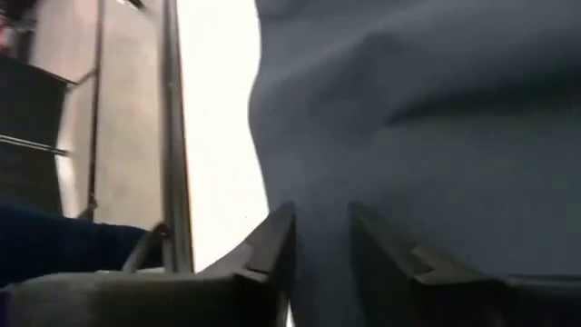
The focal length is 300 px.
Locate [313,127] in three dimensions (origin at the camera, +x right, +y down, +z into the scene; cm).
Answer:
(1.1, -1.8, 14.2)

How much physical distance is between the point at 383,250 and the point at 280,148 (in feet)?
0.28

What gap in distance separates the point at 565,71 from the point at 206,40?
0.19 meters

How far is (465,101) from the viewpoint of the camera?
112mm

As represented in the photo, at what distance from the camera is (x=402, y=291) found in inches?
2.43

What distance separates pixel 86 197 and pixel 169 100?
1.92m

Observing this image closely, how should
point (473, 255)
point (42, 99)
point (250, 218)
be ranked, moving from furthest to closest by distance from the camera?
1. point (42, 99)
2. point (250, 218)
3. point (473, 255)

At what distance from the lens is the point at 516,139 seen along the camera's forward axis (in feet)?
0.34

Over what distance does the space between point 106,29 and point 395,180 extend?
266.7 centimetres

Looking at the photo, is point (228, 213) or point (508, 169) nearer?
point (508, 169)

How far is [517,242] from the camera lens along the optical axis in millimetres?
96

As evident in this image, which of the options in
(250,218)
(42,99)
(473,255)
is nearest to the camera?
(473,255)

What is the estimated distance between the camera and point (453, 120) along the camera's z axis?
0.11 meters

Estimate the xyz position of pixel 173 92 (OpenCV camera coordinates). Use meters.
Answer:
(-0.081, -0.050, 0.203)

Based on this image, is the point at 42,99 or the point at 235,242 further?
the point at 42,99

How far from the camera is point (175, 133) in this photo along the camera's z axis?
19.2 cm

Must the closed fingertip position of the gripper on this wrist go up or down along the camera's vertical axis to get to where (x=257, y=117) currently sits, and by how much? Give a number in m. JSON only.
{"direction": "up", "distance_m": 0.044}

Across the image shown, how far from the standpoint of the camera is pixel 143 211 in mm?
1463

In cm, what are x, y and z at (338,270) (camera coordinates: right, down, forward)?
(1.9, 4.3, 12.0)

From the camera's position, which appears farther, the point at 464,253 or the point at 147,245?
the point at 147,245

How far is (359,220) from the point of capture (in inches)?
3.48

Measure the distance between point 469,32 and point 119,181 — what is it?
1.83 m

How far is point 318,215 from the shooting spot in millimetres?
130

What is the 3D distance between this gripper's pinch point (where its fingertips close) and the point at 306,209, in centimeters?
2.4

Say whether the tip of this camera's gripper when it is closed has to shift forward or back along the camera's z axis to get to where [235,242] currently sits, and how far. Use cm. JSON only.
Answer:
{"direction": "forward", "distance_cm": 4.1}

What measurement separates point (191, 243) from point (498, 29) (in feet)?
0.57

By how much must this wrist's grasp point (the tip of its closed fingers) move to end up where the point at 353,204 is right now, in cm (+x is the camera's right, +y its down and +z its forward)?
(1.1, -0.5, -0.8)
